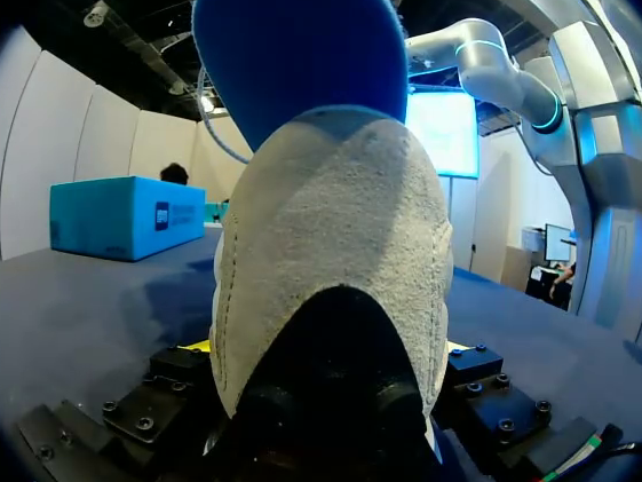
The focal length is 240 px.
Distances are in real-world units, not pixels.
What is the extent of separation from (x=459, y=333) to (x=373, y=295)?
19.2 cm

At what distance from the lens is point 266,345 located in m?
0.050

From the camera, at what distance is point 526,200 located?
2123 mm

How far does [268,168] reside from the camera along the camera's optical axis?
5.8 centimetres

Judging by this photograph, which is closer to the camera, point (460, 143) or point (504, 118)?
point (460, 143)

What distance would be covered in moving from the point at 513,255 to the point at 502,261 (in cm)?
18.2

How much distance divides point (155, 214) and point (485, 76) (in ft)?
2.206

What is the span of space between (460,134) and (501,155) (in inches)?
65.92

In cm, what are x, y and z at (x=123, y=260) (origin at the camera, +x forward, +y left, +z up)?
(30.8, 33.6, -3.2)

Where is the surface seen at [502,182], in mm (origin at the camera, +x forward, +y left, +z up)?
(2314, -2242, 731)

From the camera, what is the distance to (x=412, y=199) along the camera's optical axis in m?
0.057

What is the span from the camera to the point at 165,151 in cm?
216.6

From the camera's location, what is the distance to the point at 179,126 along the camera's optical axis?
2242mm

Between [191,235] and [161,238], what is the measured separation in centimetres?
16.5

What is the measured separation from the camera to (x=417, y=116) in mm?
1498

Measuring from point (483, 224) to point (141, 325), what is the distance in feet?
9.852

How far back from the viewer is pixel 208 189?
245.9cm

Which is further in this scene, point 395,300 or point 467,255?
point 467,255

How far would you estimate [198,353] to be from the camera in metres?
0.076

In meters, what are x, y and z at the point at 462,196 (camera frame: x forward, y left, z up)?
(2.176, -1.467, 0.467)

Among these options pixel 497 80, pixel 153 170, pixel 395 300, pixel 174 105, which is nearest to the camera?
pixel 395 300

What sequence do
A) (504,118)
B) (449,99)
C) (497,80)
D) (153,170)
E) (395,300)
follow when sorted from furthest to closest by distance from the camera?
(504,118)
(153,170)
(449,99)
(497,80)
(395,300)
